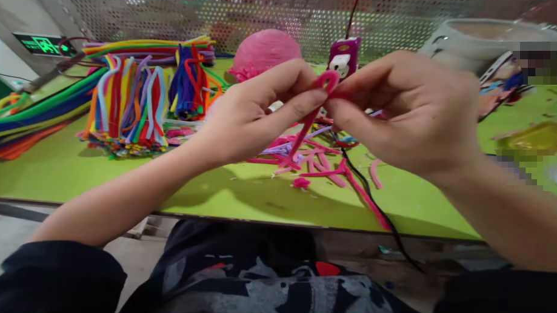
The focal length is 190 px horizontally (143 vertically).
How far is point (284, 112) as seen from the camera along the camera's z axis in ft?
0.503

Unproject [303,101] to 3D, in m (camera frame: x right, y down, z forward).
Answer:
(0.016, -0.052, 0.158)

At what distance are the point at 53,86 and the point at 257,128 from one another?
0.566 metres

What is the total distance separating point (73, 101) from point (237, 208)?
0.392 metres

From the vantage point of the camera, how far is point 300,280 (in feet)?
0.615

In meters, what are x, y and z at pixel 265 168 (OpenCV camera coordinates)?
(-0.021, 0.026, 0.305)

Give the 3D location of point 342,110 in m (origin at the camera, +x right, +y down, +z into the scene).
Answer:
(0.044, -0.043, 0.162)

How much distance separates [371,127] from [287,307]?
22.0cm

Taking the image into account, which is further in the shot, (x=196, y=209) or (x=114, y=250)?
(x=114, y=250)

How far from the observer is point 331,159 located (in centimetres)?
34.8

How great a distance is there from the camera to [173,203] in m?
0.221

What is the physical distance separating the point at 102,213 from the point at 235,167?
0.189m

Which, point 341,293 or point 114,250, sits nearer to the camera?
point 341,293

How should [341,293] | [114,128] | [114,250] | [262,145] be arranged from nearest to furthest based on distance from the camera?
1. [262,145]
2. [341,293]
3. [114,128]
4. [114,250]

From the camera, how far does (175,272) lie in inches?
8.83

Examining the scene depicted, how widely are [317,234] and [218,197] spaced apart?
1.248 feet

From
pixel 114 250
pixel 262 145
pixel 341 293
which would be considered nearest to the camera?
pixel 262 145

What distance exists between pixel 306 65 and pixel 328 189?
0.698 ft

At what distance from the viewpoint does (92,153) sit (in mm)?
265

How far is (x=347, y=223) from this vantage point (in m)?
0.256

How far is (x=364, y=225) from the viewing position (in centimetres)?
25.9

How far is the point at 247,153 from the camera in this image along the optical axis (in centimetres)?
15.6
